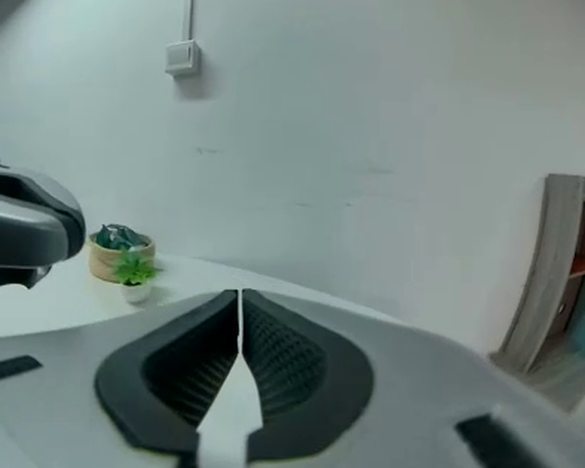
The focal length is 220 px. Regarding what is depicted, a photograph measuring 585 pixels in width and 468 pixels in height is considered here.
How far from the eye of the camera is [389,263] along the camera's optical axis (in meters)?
0.617

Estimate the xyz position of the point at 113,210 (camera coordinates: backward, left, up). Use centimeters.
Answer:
(-60.2, 59.5, 5.4)

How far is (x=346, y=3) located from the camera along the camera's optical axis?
41.7 centimetres

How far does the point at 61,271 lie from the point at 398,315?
946mm

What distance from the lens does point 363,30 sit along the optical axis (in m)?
0.442

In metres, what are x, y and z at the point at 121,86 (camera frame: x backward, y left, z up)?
(-0.477, 0.541, 0.460)

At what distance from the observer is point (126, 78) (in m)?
0.469

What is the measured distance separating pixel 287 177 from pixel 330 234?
0.598 feet

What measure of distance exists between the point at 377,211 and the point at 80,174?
0.993 meters

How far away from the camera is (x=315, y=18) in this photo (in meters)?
0.432

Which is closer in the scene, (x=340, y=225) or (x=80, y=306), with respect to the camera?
(x=80, y=306)

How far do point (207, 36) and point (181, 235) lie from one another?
1.962ft

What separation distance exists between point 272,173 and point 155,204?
37.2 centimetres

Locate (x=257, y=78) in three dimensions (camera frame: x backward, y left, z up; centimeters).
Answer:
(-48.3, 7.4, 39.8)

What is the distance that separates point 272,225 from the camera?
0.593 metres

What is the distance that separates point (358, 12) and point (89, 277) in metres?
0.999

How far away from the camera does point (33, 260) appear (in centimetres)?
5.8

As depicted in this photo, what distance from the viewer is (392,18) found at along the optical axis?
429 millimetres

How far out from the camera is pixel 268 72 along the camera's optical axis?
478 mm

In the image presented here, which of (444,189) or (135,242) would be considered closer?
(135,242)

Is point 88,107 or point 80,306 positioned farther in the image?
point 88,107
